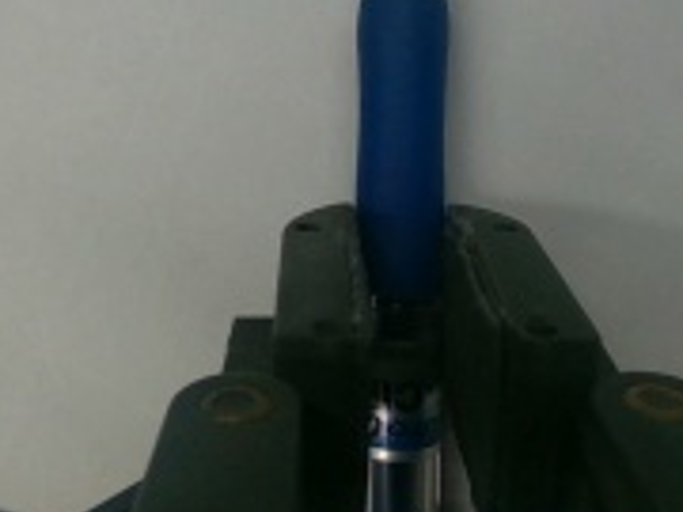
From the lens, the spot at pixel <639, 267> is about 4.2 inches away.
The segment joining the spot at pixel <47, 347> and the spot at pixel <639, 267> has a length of 3.7 inches.
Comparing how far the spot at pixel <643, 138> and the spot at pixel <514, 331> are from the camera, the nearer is the spot at pixel <514, 331>.
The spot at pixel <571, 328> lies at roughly 2.9 inches from the camera.
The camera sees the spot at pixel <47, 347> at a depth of 5.4 inches.
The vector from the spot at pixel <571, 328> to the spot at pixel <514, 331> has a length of 0.2 inches.
